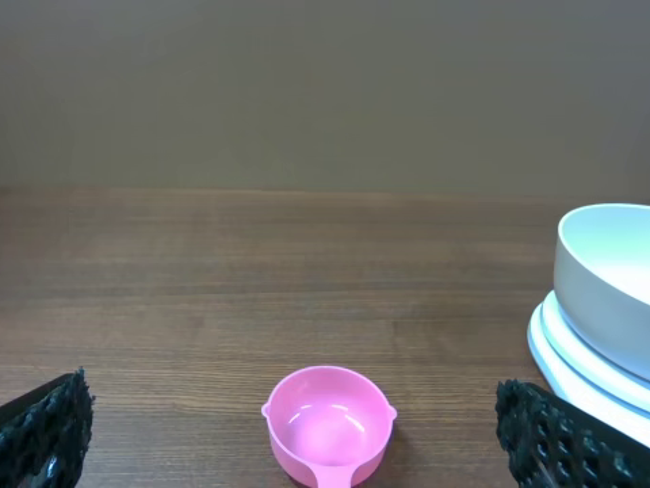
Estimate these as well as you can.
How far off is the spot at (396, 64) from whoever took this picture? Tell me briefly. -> 54.6 centimeters.
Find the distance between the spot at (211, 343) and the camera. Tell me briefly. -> 35.0 centimeters from the camera.
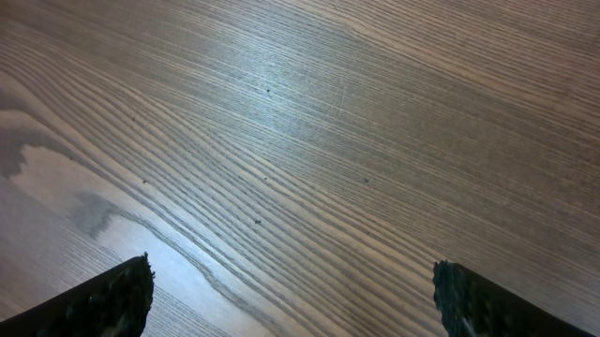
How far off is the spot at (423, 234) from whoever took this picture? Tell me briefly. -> 22.7 centimeters.
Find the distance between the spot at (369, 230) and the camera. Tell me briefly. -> 23.6 centimeters from the camera.
